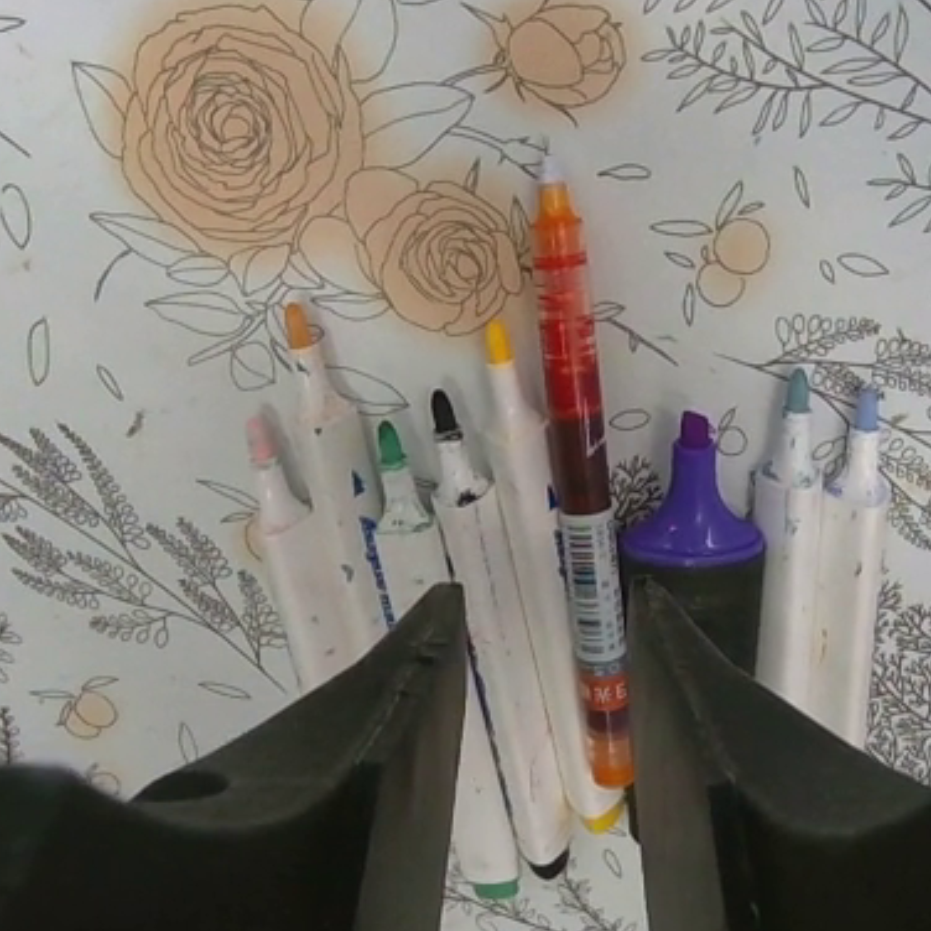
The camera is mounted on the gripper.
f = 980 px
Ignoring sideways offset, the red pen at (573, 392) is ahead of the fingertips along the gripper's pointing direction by 4.0 centimetres.
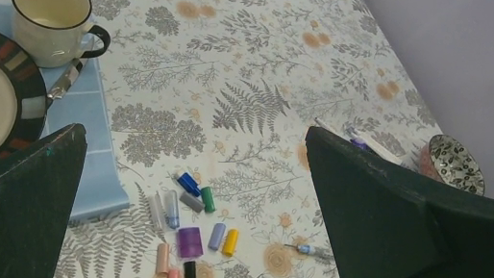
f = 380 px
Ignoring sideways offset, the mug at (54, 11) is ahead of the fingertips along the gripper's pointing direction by 30.5 centimetres.
